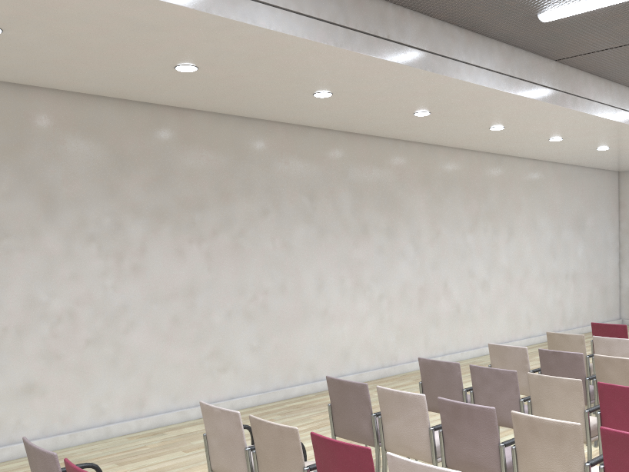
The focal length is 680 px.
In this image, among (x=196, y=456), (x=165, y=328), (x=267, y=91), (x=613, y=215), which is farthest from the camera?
(x=613, y=215)

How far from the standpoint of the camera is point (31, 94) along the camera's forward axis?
644 cm

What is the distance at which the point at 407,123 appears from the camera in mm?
8906

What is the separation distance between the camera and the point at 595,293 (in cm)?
1502

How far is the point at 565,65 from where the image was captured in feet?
26.6

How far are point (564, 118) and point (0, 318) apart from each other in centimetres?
695

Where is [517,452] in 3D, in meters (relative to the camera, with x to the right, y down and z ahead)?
(1.29, 1.37, 4.35)

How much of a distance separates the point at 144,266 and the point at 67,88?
1.98 meters

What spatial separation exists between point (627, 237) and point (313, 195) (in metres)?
9.81

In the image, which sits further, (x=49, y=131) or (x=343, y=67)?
(x=49, y=131)

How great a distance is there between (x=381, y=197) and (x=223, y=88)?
3.91m

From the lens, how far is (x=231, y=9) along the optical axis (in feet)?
15.3

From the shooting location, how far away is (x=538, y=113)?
842 cm

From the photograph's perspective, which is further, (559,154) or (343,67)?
(559,154)

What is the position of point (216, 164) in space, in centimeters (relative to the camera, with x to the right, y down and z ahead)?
(-115, -83, 795)

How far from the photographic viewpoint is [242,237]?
323 inches

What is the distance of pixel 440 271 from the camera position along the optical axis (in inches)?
434

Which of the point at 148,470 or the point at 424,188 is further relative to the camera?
the point at 424,188

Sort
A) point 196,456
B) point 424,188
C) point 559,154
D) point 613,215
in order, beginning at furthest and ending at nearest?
point 613,215 > point 559,154 > point 424,188 > point 196,456

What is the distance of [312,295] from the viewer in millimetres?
9012

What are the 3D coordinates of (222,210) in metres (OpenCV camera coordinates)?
(-1.08, -0.30, 8.00)

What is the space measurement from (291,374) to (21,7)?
5.68 metres

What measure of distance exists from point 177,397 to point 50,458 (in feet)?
13.3
